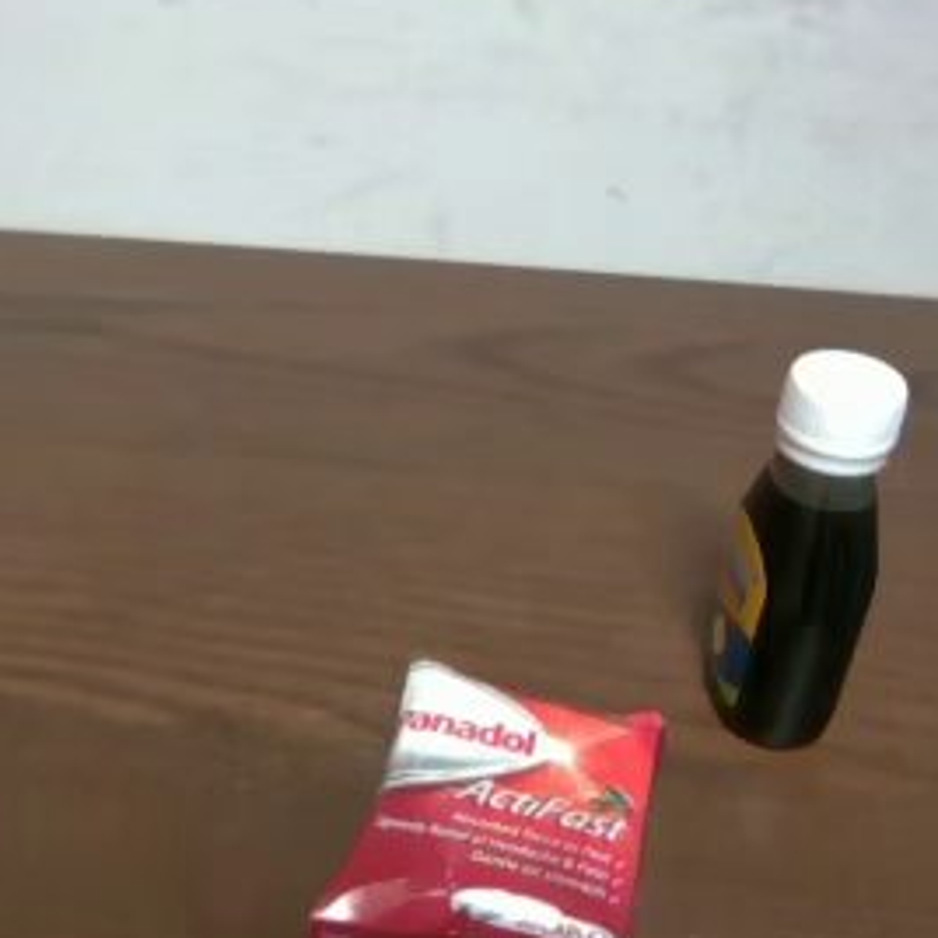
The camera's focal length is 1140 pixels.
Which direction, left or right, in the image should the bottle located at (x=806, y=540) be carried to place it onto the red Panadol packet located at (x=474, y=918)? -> left
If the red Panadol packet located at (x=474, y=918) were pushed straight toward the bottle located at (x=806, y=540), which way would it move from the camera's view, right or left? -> right
